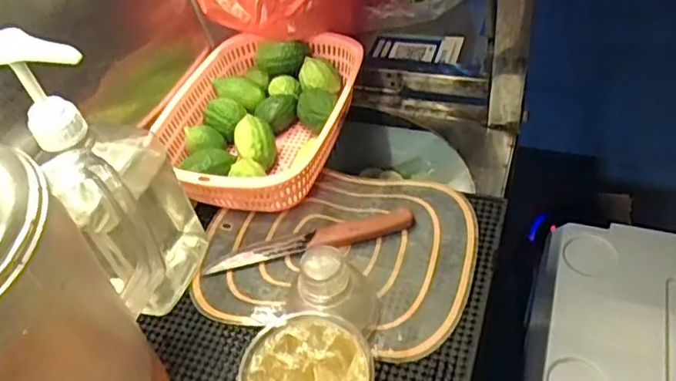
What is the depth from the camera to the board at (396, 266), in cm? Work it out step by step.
Edge pixels: (193, 280), (473, 280)
Real size across the view ≈ 29.8 cm
Size in pixels = 473 − 193 = 280 px
Focal length ≈ 600 px
Depth = focal length × real size / size in pixels = 600 × 29.8 / 280 = 63.9 cm
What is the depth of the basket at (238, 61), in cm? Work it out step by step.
Edge pixels: (151, 125), (342, 124)
Real size across the view ≈ 23.6 cm
Size in pixels = √((342 − 151)² + (125 − 124)²) = 191 px
Depth = focal length × real size / size in pixels = 600 × 23.6 / 191 = 74.1 cm
